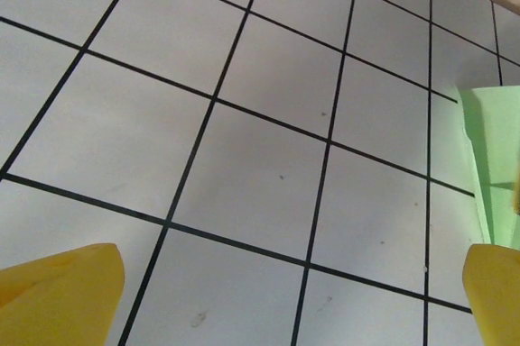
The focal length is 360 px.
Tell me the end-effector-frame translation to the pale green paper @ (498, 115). The gripper should go 211 mm right, 72 mm down and 261 mm forward.
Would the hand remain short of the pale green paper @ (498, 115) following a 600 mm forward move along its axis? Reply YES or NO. NO
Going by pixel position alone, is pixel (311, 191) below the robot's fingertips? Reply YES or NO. NO.
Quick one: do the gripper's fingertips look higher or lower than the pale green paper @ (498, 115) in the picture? In the picture, the gripper's fingertips appear lower than the pale green paper @ (498, 115).
